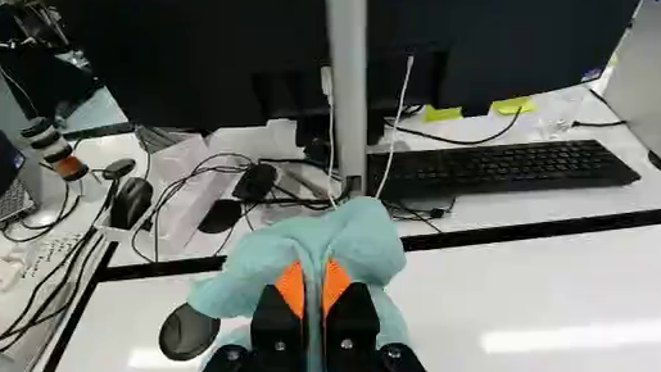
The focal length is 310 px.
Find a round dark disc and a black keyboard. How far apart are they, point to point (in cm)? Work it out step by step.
Round dark disc: at (188, 332), depth ≈ 42.4 cm
Black keyboard: at (503, 169), depth ≈ 52.2 cm
Difference in the image plane ≈ 55.4 cm
Depth difference = 52.2 - 42.4 = 9.8 cm
Straight-line distance = √(difference in the image plane² + depth difference²) = √(55.4² + 9.8²) = 56.3 cm
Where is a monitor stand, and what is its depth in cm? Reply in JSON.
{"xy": [347, 45], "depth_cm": 31.5}
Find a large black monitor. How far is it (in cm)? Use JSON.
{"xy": [184, 5], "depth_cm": 36.7}
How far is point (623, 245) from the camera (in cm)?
43.0
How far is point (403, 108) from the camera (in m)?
0.695
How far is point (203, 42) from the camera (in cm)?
40.2
